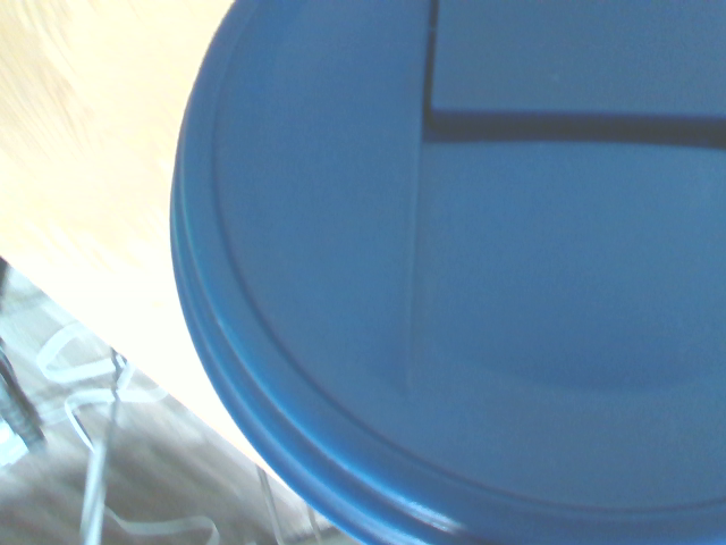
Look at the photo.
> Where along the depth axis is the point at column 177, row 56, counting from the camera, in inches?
14.1 in
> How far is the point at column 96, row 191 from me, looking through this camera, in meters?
0.400 m
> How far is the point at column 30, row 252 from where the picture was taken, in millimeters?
418 mm
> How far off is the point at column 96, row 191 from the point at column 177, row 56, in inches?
3.8 in
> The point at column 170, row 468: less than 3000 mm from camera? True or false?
true
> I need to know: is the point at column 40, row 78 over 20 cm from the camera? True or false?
true
